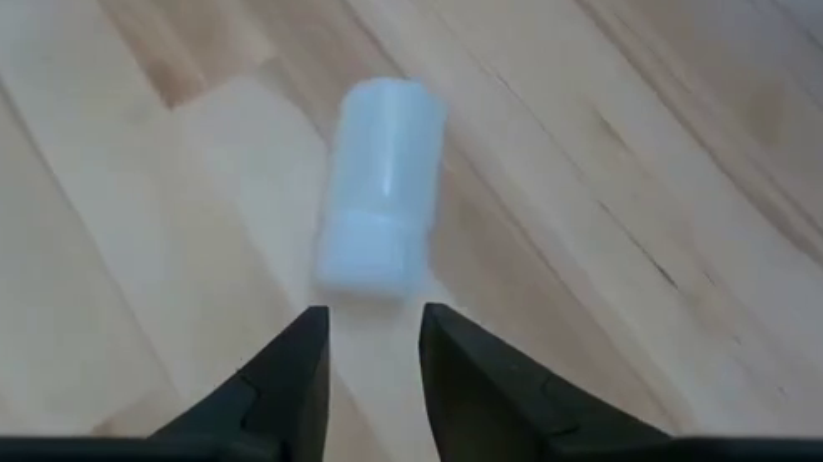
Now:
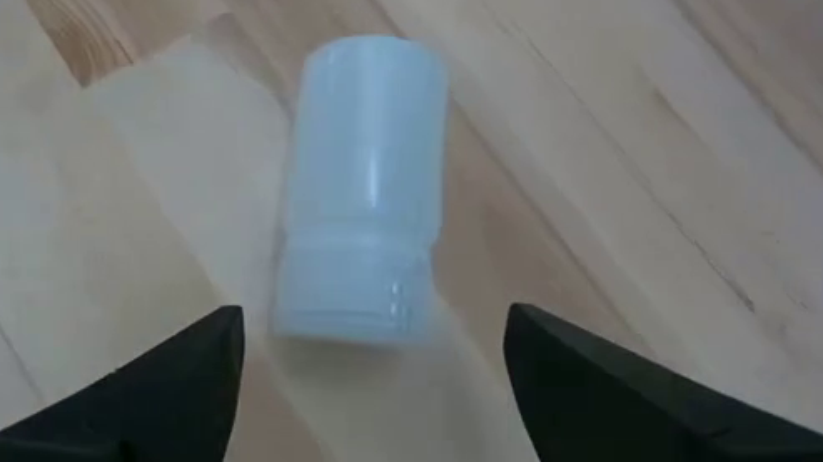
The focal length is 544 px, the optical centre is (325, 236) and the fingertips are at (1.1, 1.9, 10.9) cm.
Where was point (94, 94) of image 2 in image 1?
[178, 115]
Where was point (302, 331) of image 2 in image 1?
[336, 283]
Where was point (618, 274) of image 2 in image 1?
[569, 258]
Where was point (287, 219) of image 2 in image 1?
[327, 209]
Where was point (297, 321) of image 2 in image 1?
[333, 277]
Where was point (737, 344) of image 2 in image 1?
[661, 313]
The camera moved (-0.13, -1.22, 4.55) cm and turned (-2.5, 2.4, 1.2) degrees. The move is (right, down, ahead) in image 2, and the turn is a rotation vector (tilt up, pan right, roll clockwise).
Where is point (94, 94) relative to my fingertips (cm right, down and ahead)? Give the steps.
In image 1: (178, 115)
Lens distortion: small
Without the rotation = (178, 115) rotated by (2.5, -2.4, -1.2) degrees = (149, 92)
Disparity in x = 149 - 94 = 55 px
Pixels from centre = 149 - 325 = -176 px
Depth = (focal length × move right - pixels from centre × move ahead) / disparity = (544 × (-0.13) - (-176) × 4.55) / 55 = (-70.72 - (-800.8)) / 55 = 730.08 / 55 = 13.3 cm
Right of the camera = (x - centre x) × depth / focal length = (94 - 325) × 13.3 / 544 = -5.6 cm
Down from the camera = (y - centre y) × depth / focal length = (94 - 236) × 13.3 / 544 = -3.5 cm
From the fingertips = (right, down, depth) - fingertips = (-5.6, -3.5, 13.3) - (1.1, 1.9, 10.9) = (-6.7, -5.4, 2.4) cm
Between the fingers? no
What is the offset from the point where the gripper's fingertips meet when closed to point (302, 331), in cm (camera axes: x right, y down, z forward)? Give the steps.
In image 1: (336, 283)
Lens distortion: small
Without the rotation = (336, 283) rotated by (2.5, -2.4, -1.2) degrees = (314, 259)
Disparity in y = 259 - 331 = -72 px
Pixels from centre = 259 - 236 = 23 px
Depth = (focal length × move down - pixels from centre × move ahead) / disparity = (544 × (-1.22) - 23 × 4.55) / (-72) = (-663.68 - 104.65) / (-72) = -768.33 / (-72) = 10.7 cm
Right of the camera = (x - centre x) × depth / focal length = (302 - 325) × 10.7 / 544 = -0.5 cm
Down from the camera = (y - centre y) × depth / focal length = (331 - 236) × 10.7 / 544 = 1.9 cm
From the fingertips = (right, down, depth) - fingertips = (-0.5, 1.9, 10.7) - (1.1, 1.9, 10.9) = (-1.6, 0.0, -0.2) cm
Between the fingers? yes
